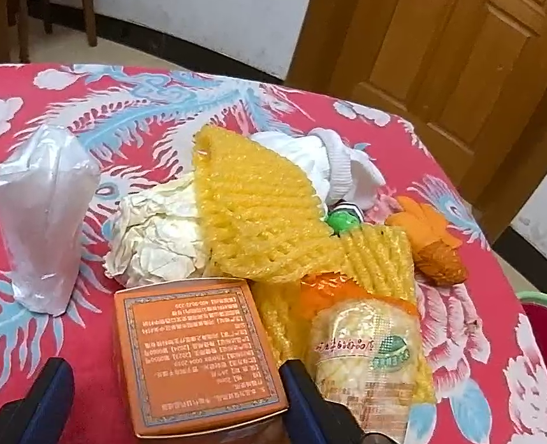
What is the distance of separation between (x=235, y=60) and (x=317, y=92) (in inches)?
13.60

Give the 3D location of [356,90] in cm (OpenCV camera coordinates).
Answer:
(35.6, -53.3, 153.5)

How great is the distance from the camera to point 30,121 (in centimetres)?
22.7

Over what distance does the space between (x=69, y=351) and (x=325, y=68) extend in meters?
1.501

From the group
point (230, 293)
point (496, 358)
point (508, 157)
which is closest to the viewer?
point (230, 293)

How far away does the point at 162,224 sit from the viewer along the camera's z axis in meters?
0.138

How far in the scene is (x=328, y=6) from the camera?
119.7cm

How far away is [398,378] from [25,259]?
0.140 metres

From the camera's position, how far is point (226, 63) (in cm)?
150.2

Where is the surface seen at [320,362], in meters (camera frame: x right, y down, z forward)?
(0.017, 0.045, 0.121)

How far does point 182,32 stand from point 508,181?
1.399m

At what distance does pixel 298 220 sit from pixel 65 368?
0.100m

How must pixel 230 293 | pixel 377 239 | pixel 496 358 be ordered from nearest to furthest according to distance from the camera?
pixel 230 293 < pixel 377 239 < pixel 496 358

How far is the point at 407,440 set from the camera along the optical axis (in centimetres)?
15.5

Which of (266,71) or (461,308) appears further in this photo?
(266,71)

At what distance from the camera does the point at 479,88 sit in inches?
50.74

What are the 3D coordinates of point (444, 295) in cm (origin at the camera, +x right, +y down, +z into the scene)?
(11.0, 4.3, 23.1)

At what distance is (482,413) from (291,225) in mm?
154

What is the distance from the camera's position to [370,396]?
0.393 ft

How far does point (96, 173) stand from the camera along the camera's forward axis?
117mm

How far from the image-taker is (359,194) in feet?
0.813

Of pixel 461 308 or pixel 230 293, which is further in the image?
pixel 461 308

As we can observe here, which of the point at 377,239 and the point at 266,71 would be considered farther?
the point at 266,71
